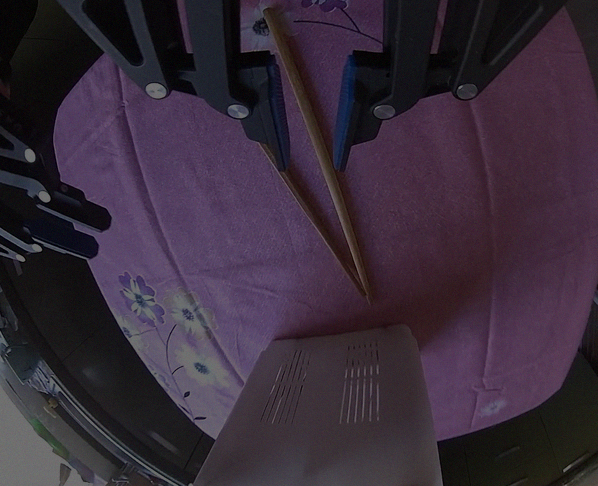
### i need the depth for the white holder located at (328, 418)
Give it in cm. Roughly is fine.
Roughly 14 cm

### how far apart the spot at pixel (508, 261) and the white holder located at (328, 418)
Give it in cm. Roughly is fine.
Roughly 18 cm

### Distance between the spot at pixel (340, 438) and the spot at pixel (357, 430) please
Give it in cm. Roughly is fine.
Roughly 1 cm

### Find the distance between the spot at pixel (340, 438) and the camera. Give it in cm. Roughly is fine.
Roughly 12 cm

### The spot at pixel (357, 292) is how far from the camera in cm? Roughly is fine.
Roughly 21 cm

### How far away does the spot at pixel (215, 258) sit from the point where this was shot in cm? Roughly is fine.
Roughly 22 cm

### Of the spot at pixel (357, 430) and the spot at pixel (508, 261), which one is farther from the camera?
The spot at pixel (508, 261)

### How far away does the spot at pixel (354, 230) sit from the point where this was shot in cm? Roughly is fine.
Roughly 19 cm

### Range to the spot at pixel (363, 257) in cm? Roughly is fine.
Roughly 19 cm

